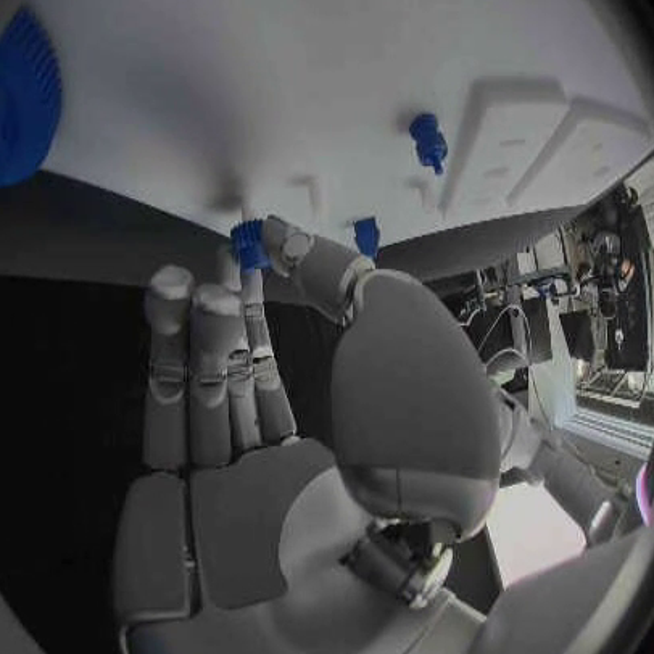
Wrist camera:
[request] Nearer to camera: pixel (158,140), or pixel (464,177)?
[reply] pixel (158,140)
[request] Nearer to camera: pixel (279,205), or pixel (300,176)?
[reply] pixel (300,176)
[request] Nearer to camera: pixel (211,140), or pixel (253,205)?
[reply] pixel (211,140)
[request] Could you estimate how far pixel (158,247) is from the camera, in mm? Digits only.
[reply] 132
[request] Pixel (211,140) and pixel (253,205): distance, in mm? Digits only.
[reply] 52
